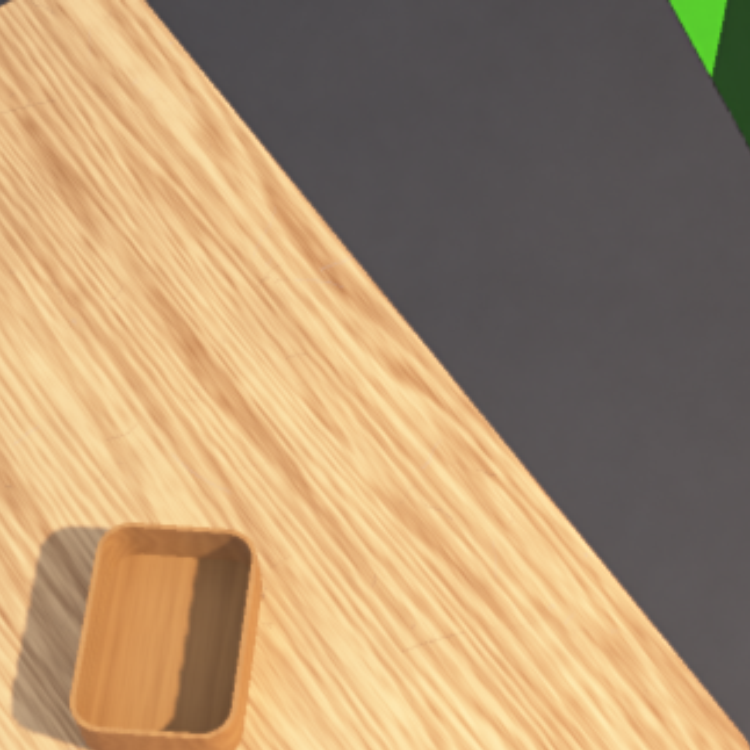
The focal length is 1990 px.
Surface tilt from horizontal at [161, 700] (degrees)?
0°

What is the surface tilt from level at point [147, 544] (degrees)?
88°

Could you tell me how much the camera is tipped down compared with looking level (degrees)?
60°

